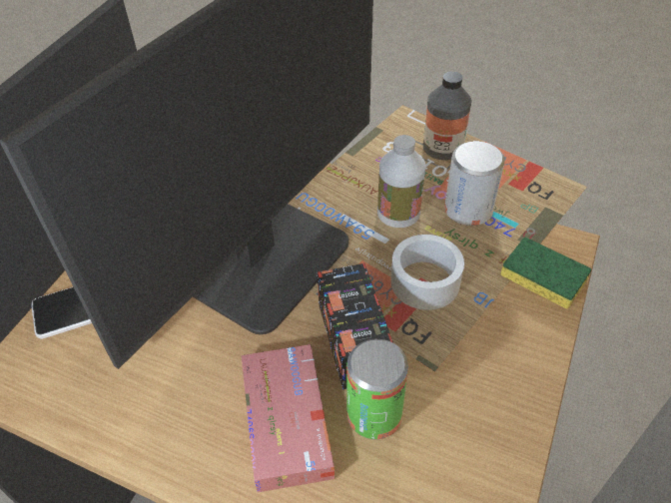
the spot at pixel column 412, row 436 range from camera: 785 millimeters
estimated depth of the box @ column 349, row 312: 815 millimeters
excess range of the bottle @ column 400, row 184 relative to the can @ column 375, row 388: 248 millimeters
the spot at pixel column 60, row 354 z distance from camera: 866 millimeters
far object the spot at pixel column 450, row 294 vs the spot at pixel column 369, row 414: the spot at pixel column 450, row 294
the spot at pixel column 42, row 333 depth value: 879 millimeters
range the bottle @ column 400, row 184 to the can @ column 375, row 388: 350 millimeters
